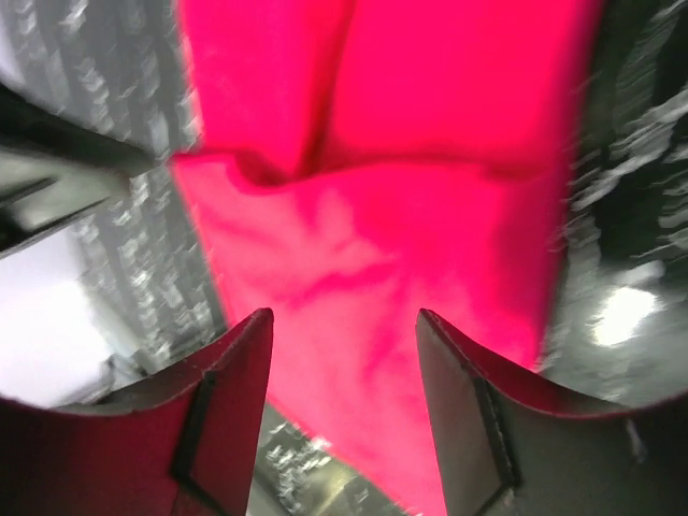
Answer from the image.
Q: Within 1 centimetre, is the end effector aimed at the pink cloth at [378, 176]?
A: No
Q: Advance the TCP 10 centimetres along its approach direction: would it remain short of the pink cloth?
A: No
